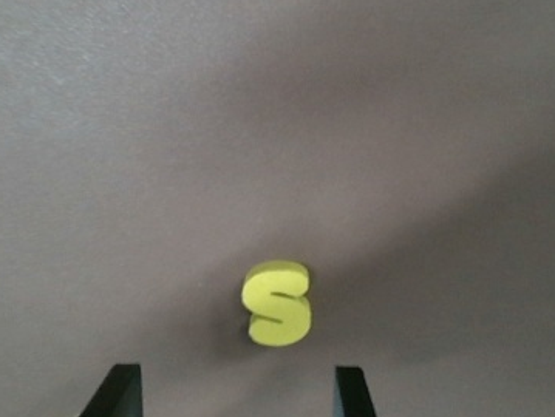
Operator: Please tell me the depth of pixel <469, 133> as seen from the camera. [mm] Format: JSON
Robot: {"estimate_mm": 174}
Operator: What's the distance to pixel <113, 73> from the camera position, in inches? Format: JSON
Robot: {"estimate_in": 6.8}
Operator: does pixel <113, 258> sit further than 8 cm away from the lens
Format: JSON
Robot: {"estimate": true}
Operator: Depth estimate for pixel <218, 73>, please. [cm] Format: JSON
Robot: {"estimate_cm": 17.3}
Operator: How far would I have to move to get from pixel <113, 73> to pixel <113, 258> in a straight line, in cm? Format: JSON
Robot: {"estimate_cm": 5.8}
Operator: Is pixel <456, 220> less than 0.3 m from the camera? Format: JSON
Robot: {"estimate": true}
